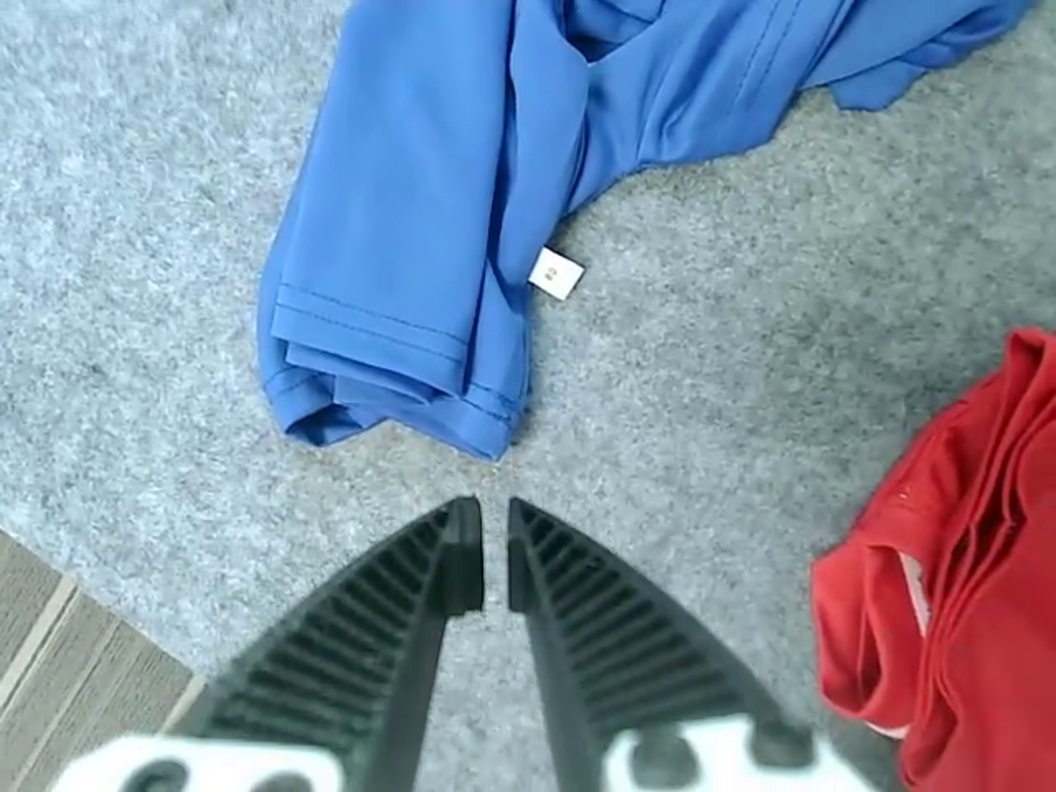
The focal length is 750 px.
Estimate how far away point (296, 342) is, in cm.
20.2
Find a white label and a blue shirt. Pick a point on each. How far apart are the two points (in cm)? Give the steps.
White label: pixel (555, 273), depth ≈ 21.5 cm
Blue shirt: pixel (474, 119), depth ≈ 20.1 cm
Offset across the image ≈ 4.5 cm
Depth offset = 21.5 − 20.1 = 1.4 cm
Straight-line distance = √(offset across the image² + depth offset²) = √(4.5² + 1.4²) = 4.7 cm
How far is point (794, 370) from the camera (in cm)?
22.4
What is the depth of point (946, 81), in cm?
21.1
